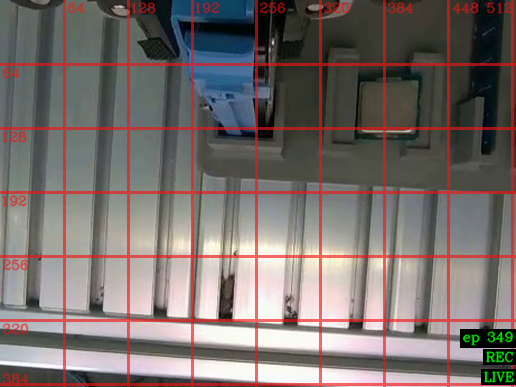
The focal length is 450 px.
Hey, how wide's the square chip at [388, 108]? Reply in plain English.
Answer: Maybe 32 mm.
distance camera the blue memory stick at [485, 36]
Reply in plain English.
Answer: That's 242 mm.
